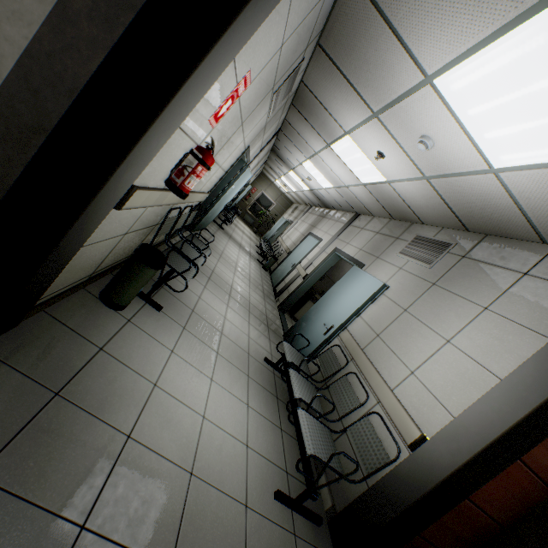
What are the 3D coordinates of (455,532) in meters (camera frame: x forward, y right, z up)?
(2.25, 1.49, -2.12)

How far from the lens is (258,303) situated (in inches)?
245

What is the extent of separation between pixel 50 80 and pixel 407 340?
3656mm

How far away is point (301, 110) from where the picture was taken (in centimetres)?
478

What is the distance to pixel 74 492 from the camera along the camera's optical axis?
134 centimetres

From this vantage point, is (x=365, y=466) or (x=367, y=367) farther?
(x=367, y=367)

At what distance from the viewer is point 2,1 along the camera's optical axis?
3.68 ft

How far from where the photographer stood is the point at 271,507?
215cm

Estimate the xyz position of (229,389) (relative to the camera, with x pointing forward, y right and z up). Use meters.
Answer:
(2.92, -0.48, -1.23)

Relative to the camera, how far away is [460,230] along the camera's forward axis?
12.6 feet

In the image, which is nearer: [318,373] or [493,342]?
[493,342]

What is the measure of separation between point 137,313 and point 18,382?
1.24 metres

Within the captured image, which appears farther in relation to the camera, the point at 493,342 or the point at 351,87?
the point at 351,87

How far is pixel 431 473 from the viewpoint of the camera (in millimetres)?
2125

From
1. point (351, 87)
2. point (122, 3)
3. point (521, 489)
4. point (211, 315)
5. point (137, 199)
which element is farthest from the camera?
point (211, 315)

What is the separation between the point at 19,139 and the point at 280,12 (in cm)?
155

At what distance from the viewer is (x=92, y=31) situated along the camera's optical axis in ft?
3.84

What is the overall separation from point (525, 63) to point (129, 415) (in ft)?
10.9

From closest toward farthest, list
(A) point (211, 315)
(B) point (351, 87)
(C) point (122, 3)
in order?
1. (C) point (122, 3)
2. (B) point (351, 87)
3. (A) point (211, 315)

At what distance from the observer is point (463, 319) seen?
286 centimetres

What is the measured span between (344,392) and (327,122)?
3971 millimetres

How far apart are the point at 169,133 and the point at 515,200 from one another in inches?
120

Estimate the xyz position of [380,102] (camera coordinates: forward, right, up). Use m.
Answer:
(2.93, 1.14, 1.84)
